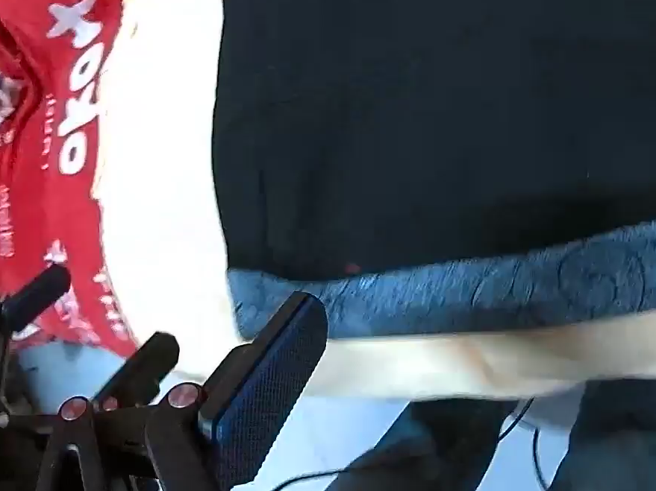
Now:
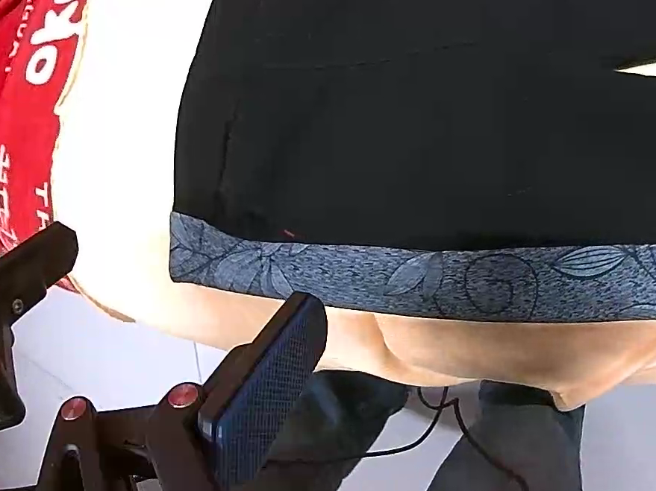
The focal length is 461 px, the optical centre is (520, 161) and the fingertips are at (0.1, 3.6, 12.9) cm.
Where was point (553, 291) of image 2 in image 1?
out of view
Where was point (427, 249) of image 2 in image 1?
[508, 253]
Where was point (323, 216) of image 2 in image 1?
[379, 240]
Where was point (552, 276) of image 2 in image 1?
out of view
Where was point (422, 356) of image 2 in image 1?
[528, 367]
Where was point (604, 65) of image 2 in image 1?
out of view
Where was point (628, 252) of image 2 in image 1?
out of view
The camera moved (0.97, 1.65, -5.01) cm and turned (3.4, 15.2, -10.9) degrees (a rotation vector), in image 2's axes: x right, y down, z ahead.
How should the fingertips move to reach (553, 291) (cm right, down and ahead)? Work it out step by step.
Same point in image 1: out of view, so can't triangulate
Estimated depth: about 29.8 cm
Right of the camera: about 2.2 cm
Down from the camera: about 8.6 cm
From the fingertips = (right, down, depth) - fingertips = (2.2, 8.6, 29.8) - (0.1, 3.6, 12.9) = (2.1, 5.0, 16.9) cm
Between the fingers? no
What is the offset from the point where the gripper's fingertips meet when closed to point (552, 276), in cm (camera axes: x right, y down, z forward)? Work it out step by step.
Same point in image 1: out of view, so can't triangulate
Estimated depth: about 29.8 cm
Right of the camera: about 2.2 cm
Down from the camera: about 7.6 cm
From the fingertips = (right, down, depth) - fingertips = (2.2, 7.6, 29.8) - (0.1, 3.6, 12.9) = (2.1, 4.0, 16.9) cm
Between the fingers? no
